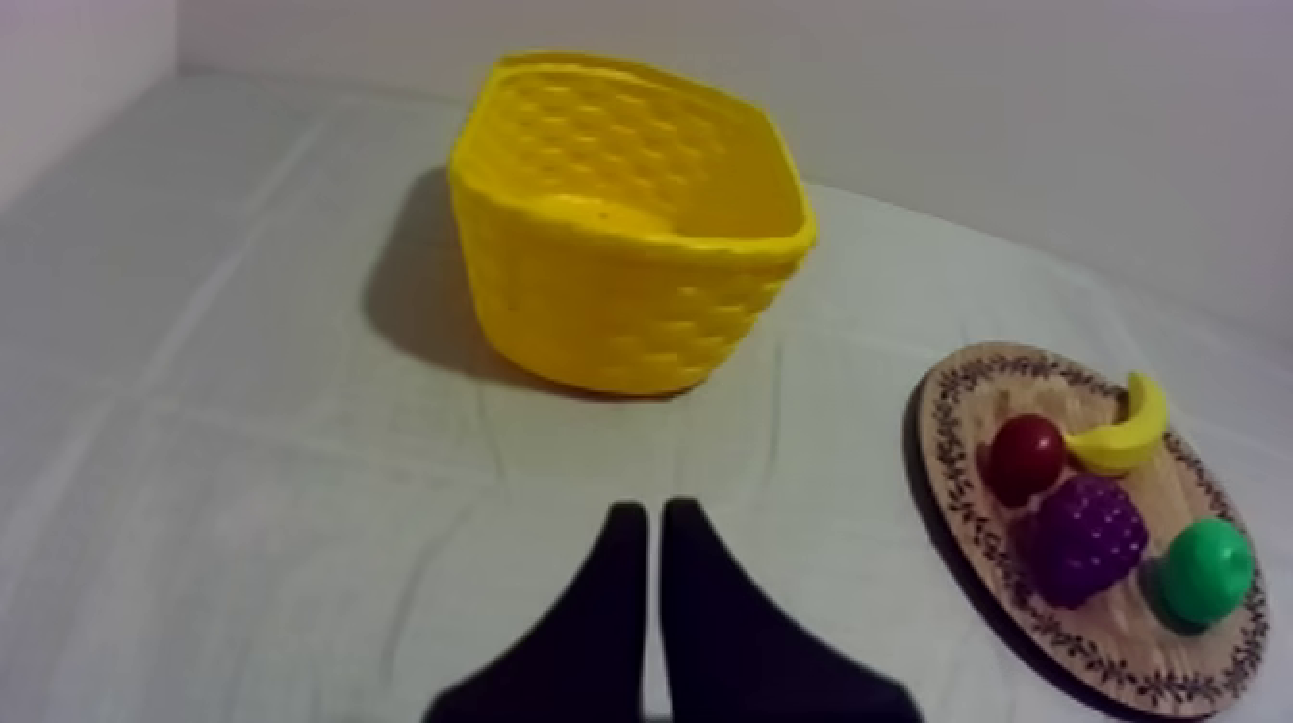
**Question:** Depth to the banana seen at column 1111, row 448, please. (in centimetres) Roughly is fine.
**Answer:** 45

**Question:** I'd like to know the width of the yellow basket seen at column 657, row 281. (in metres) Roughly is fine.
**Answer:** 0.17

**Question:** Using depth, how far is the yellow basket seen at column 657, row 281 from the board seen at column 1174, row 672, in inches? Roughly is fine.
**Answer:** 15

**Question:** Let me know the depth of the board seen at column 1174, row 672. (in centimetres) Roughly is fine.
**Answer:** 33

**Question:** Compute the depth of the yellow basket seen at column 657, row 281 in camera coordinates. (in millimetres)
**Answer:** 343

